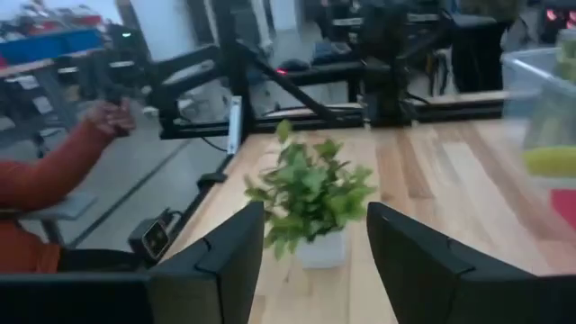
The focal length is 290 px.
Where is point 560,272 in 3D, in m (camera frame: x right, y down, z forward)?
(0.301, 0.121, 0.323)

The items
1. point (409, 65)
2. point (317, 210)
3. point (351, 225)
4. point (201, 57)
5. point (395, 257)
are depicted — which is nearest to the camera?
point (395, 257)

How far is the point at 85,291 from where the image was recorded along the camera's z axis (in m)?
0.036

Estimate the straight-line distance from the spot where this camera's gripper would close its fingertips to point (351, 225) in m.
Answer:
0.333

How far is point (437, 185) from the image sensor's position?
470mm

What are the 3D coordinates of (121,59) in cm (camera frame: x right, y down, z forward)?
(-46.3, -28.7, 81.3)

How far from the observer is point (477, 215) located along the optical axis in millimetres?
407

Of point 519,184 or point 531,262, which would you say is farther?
point 519,184

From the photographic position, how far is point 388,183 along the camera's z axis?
49.5 centimetres

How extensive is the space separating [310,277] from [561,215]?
0.338 metres

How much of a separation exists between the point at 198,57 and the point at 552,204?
0.900 meters

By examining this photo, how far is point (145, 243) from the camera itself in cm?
44.5

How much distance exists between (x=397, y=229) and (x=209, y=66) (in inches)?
37.32

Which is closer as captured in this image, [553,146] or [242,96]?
[553,146]

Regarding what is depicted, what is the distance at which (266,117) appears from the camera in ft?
2.773

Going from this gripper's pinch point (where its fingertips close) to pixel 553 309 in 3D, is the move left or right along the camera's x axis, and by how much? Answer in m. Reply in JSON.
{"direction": "right", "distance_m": 0.026}

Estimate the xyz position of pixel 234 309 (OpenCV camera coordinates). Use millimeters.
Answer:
(-13, 35, 71)

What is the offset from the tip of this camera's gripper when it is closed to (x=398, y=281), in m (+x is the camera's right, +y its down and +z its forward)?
(0.021, 0.015, -0.026)

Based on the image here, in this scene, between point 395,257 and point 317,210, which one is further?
point 317,210

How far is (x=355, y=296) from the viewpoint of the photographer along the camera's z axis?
332 mm

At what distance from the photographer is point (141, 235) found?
0.447 meters

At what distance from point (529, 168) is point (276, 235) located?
38.9 cm

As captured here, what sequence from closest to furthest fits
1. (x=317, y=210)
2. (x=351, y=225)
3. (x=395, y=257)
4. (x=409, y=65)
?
(x=395, y=257) < (x=317, y=210) < (x=351, y=225) < (x=409, y=65)

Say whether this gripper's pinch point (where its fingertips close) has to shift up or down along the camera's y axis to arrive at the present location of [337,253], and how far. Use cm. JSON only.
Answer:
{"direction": "down", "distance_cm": 9.1}

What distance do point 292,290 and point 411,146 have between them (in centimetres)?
38.7

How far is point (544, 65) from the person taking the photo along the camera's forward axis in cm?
44.7

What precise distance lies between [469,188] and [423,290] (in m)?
0.460
